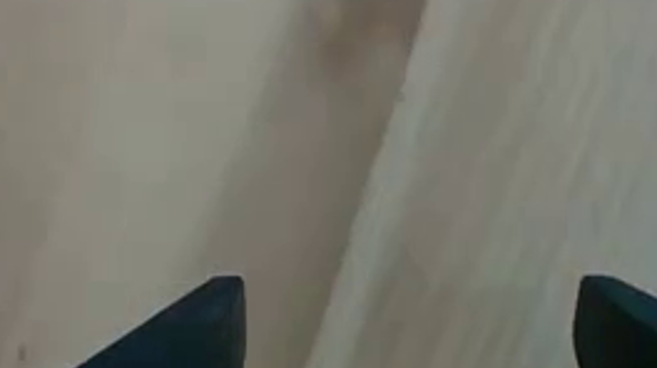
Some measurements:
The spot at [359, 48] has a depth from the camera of 0.25 meters.
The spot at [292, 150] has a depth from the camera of 0.25 meters.
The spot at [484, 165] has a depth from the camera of 0.20 meters.
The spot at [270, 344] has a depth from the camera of 0.25 meters.
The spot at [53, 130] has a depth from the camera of 0.25 meters.
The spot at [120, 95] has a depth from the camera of 0.25 meters.
